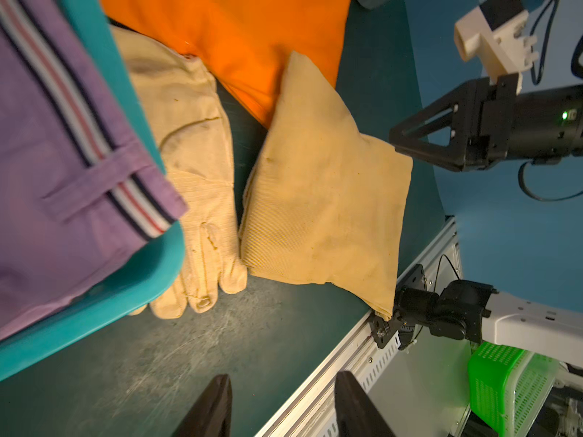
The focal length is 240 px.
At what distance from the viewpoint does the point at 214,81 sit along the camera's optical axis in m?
0.263

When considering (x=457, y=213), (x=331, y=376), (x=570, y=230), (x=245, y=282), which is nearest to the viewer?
(x=245, y=282)

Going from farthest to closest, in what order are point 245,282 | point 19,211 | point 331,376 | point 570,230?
point 570,230
point 331,376
point 245,282
point 19,211

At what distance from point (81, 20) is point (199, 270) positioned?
20.0 centimetres

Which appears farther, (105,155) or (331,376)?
(331,376)

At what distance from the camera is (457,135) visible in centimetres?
23.2

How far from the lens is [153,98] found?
0.228 metres

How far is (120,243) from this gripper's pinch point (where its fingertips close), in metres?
0.109

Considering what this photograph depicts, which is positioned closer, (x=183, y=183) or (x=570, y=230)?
(x=183, y=183)

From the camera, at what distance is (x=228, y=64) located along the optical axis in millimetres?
256

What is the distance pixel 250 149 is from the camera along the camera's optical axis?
29.4cm

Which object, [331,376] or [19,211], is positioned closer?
[19,211]

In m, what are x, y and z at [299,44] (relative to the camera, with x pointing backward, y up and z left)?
(-0.308, 0.204, -0.010)

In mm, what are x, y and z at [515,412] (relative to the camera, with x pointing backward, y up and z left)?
(-613, -453, -559)

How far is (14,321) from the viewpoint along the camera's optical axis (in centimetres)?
11.2

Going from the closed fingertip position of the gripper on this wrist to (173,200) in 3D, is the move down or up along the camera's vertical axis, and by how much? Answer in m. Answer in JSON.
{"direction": "up", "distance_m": 0.061}

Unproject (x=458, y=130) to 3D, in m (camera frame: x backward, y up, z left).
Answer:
(-0.231, 0.076, -0.155)

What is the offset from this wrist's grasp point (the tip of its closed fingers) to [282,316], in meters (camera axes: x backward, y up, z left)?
(-0.235, -0.073, 0.011)

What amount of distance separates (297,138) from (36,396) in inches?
12.52

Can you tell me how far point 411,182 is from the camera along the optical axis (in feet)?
1.721

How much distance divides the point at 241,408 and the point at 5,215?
29.5cm

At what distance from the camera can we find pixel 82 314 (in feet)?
0.396

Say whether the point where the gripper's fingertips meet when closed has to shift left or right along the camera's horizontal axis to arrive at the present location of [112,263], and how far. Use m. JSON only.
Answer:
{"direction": "left", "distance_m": 0.099}

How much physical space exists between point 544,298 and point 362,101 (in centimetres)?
60.5

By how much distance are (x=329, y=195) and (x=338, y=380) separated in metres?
0.258

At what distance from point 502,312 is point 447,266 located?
11.19 inches

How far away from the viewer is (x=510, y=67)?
21.7 centimetres
